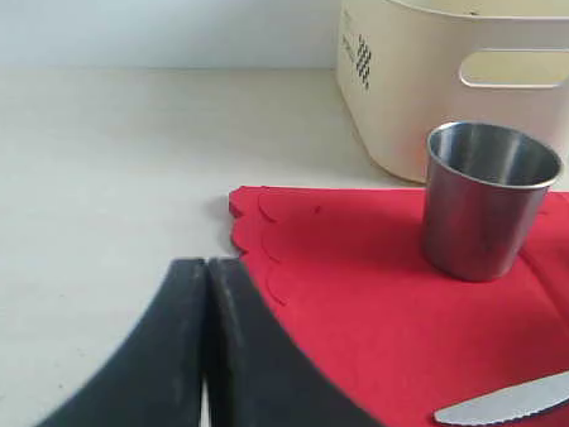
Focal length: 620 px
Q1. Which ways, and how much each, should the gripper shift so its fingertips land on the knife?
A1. right: 0.16m; down: 0.16m; forward: 0.15m

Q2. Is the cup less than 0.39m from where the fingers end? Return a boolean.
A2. true

